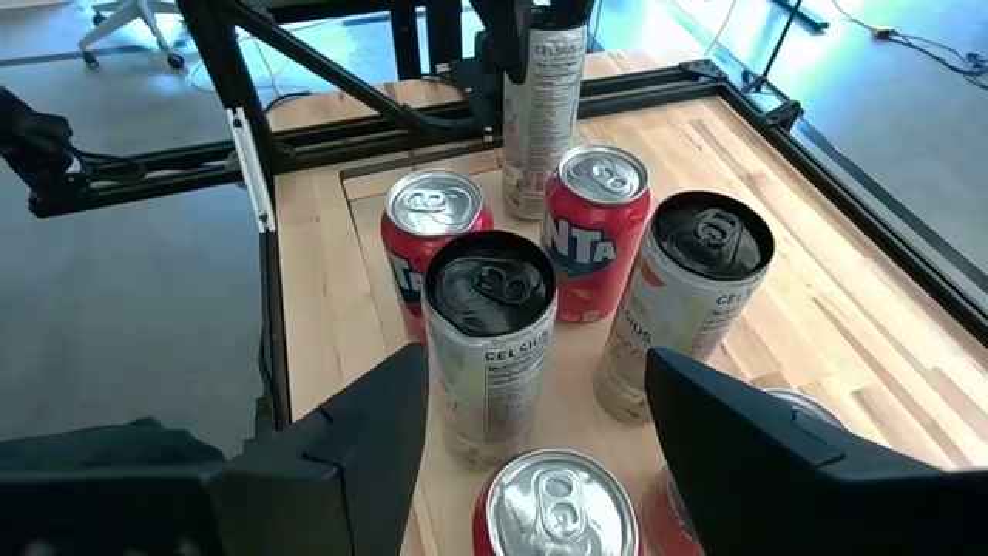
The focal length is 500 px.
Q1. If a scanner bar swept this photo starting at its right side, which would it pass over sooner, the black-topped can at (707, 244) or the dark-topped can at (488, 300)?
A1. The black-topped can

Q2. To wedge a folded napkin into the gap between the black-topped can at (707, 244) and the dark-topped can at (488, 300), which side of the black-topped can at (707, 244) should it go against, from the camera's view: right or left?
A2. Left

